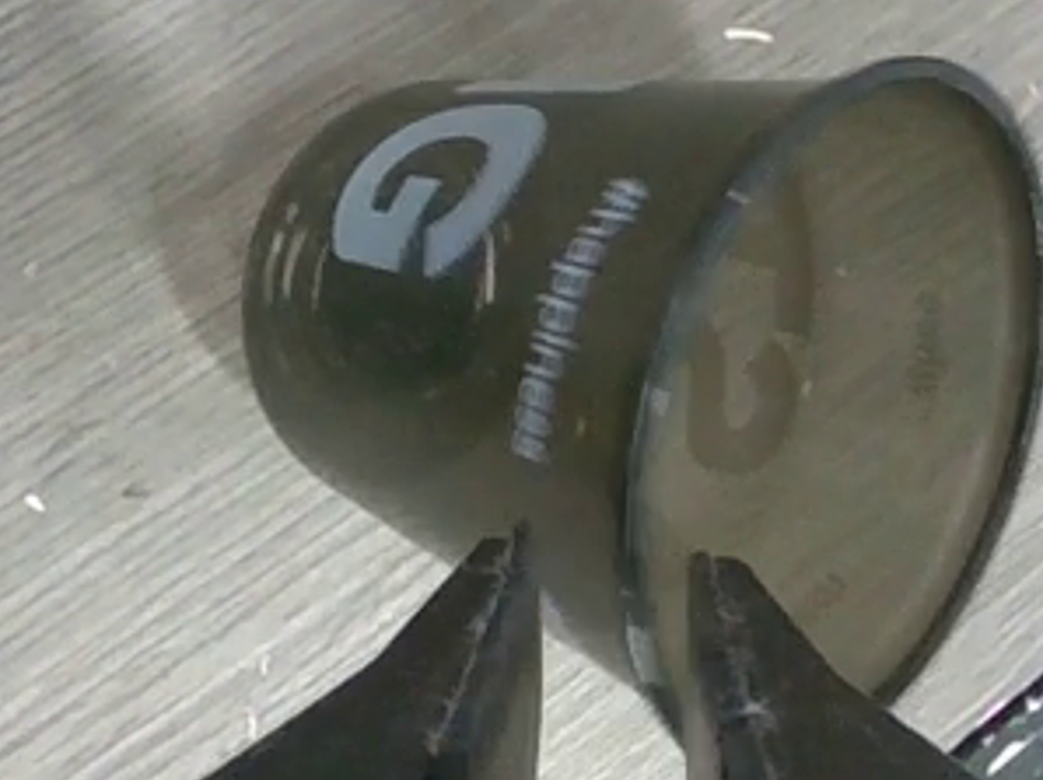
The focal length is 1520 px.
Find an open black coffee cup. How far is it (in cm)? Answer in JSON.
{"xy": [495, 337], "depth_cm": 17.5}
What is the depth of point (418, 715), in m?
0.098
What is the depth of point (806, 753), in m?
0.091
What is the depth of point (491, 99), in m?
0.209
